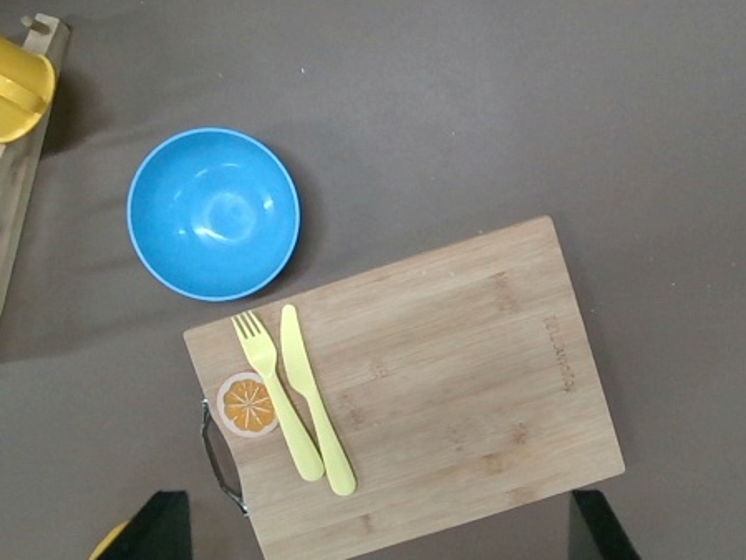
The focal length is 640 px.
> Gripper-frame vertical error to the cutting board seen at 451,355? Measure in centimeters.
down: 5.0
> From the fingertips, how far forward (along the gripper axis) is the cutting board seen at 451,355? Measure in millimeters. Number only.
381
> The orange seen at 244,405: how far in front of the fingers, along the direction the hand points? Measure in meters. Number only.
0.376
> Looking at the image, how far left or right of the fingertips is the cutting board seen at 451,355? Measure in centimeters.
right: 3.5
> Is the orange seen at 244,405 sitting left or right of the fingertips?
left
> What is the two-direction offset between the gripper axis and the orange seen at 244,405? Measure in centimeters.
left: 14.1, down: 9.3
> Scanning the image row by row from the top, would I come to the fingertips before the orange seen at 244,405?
no
